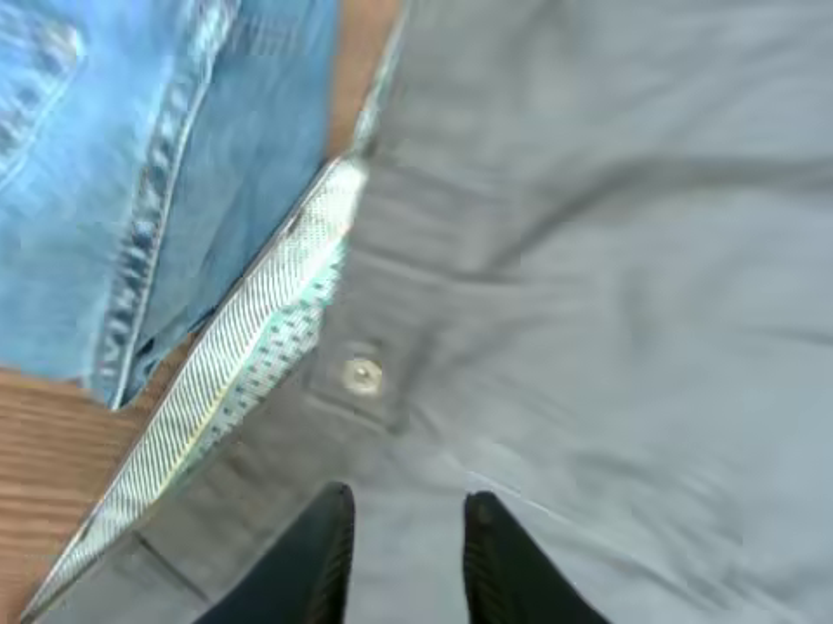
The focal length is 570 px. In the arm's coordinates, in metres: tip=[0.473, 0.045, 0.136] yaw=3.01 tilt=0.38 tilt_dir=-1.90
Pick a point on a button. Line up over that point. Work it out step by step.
Button: at (361, 371)
Going straight down, the gripper lands at: (382, 362)
Gap right in the image ≈ -0.009 m
Gap up in the image ≈ -0.004 m
Image right, in the arm's axes = (cos(yaw), sin(yaw)) = (cos(3.01), sin(3.01)) = (-0.991, 0.131)
Image up, in the arm's axes = (-sin(yaw), cos(yaw)) = (-0.131, -0.991)
Move = gap right * image right + gap up * image up = -0.009 * (-0.991, 0.131) + (-0.004) * (-0.131, -0.991) = (0.009, 0.003) m
Target = tip + move = (0.473, 0.045) + (0.009, 0.003) = (0.482, 0.048) m
Distance to move = sqrt(0.009^2 + 0.003^2) = 0.009 m
Lined up before moving (within 0.02 m)? 0.009 < 0.02, so yes
